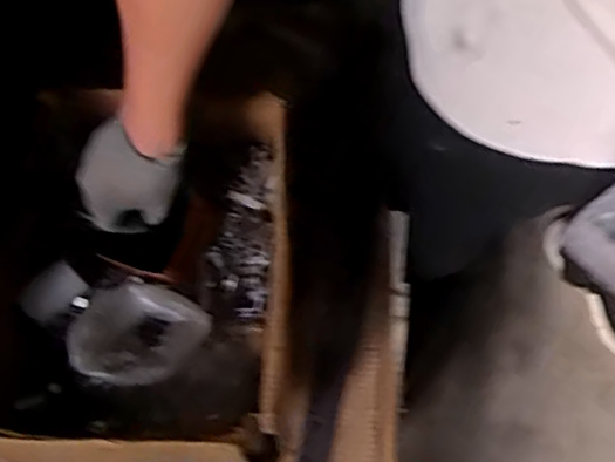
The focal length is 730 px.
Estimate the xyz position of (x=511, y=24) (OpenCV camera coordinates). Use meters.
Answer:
(0.116, -0.118, 0.421)

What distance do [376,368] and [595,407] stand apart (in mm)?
653

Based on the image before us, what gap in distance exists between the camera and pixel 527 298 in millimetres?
1372

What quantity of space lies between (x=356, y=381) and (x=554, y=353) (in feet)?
2.073

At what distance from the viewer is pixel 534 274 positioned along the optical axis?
1373 mm

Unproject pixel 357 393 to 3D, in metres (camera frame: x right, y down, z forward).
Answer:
(0.059, 0.190, 0.859)

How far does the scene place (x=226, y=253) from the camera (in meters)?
0.802

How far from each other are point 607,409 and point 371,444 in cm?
67.5

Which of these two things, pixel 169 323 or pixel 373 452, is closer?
pixel 169 323

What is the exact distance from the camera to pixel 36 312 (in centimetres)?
74.3

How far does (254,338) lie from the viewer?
79.6cm

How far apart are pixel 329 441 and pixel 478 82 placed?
51.2 cm

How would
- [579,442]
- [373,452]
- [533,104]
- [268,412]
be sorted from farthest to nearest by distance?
[579,442], [373,452], [268,412], [533,104]

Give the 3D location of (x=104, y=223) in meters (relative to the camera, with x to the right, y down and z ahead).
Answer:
(-0.191, -0.007, 0.678)

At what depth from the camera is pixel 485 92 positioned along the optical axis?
0.462 m

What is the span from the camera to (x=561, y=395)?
1.339 meters

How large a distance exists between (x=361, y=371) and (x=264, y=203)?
0.758ft

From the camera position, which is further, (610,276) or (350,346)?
(350,346)

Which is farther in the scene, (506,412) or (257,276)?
(506,412)

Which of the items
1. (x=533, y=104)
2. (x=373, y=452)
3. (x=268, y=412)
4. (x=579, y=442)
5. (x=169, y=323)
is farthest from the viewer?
(x=579, y=442)

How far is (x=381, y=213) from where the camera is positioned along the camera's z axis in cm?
92.3

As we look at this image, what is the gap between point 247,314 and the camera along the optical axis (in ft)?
2.545

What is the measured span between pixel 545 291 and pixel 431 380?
0.266 meters
